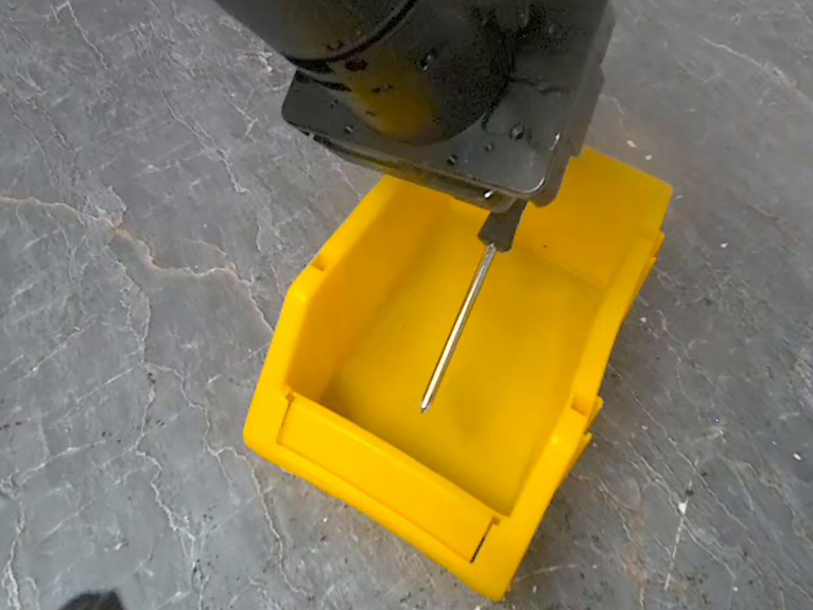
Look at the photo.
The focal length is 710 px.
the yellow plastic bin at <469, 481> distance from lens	322 mm
